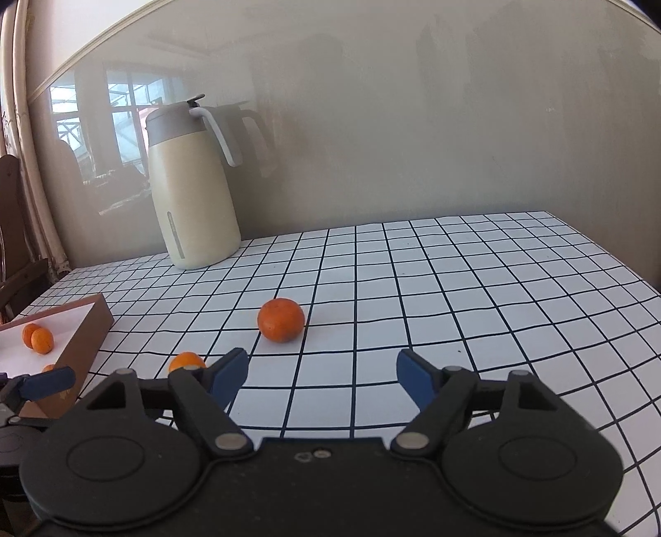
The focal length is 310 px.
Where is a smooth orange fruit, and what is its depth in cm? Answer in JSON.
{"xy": [281, 317], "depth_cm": 26.5}
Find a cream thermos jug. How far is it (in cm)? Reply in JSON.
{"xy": [193, 205], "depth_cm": 43.4}
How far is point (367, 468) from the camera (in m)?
0.050
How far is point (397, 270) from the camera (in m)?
0.366
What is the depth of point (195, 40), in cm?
41.5
